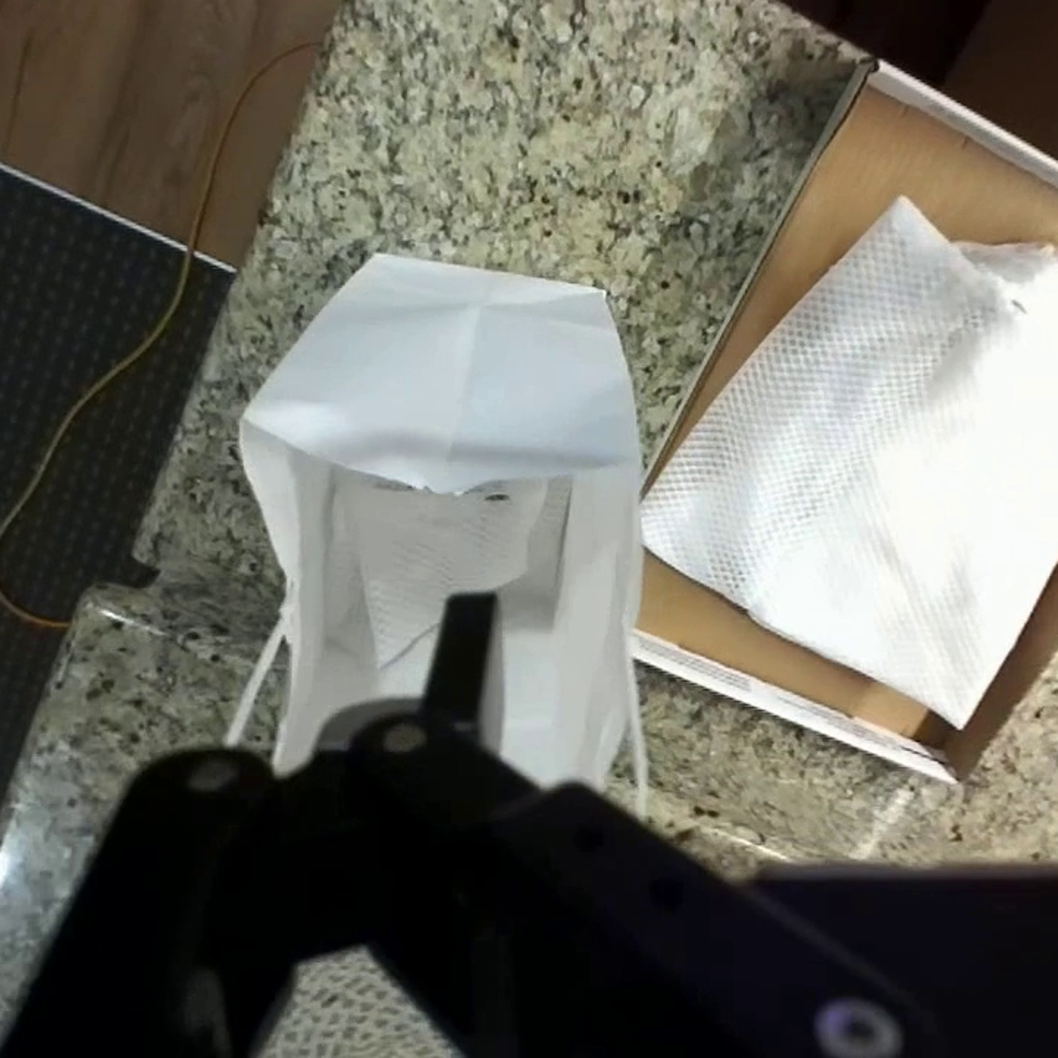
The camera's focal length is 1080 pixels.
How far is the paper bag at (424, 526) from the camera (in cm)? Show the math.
Actual size ≈ 13.8 cm
Opposite edges: (262, 519), (641, 537)
Size in pixels = √((641 − 262)² + (537 − 519)²) = 379 px
Depth = focal length × actual size / size in pixels = 1080 × 13.8 / 379 = 39.3 cm
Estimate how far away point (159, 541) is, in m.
0.725
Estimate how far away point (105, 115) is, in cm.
137.6
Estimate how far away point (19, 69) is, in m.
1.349
